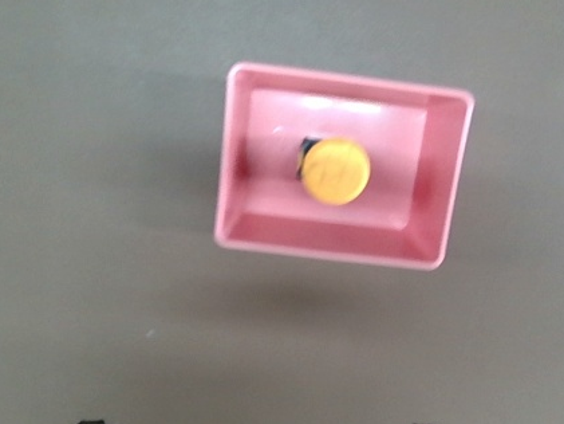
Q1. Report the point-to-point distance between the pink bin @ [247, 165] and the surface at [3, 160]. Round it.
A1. About 7 inches apart.

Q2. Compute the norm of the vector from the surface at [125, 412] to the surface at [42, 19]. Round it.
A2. Somewhere around 12 inches.

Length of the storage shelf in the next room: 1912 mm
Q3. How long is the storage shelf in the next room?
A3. 1912 mm

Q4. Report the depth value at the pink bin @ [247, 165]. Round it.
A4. 15 inches or so.

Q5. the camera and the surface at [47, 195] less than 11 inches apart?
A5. no

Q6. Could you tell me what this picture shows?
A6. A pink rectangular bin on a plain grey surface, seen from above, with a round yellow object and something small and dark inside it.

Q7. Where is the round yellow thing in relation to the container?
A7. The round yellow object is inside the pink bin.

